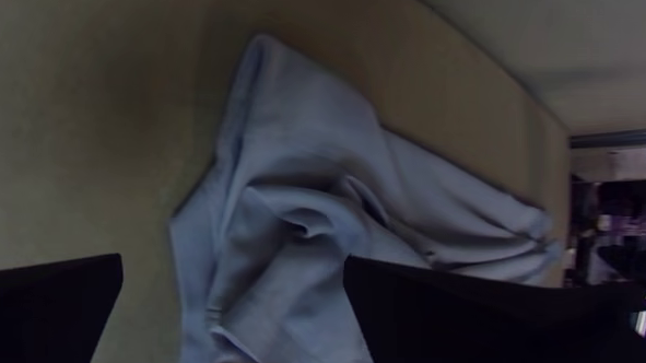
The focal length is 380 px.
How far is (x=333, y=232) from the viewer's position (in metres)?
0.20

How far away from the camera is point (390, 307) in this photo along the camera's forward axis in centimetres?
8.7

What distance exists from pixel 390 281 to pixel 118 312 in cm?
12.5

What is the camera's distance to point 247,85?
188mm

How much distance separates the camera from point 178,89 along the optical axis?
0.539 ft

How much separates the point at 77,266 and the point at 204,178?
10.7 centimetres

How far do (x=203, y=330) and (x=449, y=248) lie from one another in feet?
0.72

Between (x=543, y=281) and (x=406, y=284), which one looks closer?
(x=406, y=284)

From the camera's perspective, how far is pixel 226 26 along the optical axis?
0.18m

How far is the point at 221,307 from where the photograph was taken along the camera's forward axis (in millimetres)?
172

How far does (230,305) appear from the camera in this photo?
0.17m

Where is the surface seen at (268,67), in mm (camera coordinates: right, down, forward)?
(-27, -60, 190)

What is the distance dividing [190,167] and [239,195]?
0.091 feet

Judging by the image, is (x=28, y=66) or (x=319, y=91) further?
(x=319, y=91)

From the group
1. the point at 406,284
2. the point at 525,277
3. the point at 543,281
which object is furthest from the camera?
the point at 543,281

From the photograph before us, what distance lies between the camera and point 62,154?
0.13 metres

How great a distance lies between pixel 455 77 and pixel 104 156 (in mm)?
329

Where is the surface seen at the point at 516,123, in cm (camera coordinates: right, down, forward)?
(29.0, -8.0, 50.0)

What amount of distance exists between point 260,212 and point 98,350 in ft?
0.34

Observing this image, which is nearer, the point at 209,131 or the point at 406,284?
the point at 406,284

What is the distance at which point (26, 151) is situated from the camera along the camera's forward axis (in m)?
0.12

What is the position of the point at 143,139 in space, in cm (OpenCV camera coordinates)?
(-7.9, -1.9, 15.3)

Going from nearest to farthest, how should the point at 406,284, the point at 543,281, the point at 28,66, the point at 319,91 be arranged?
the point at 406,284 → the point at 28,66 → the point at 319,91 → the point at 543,281
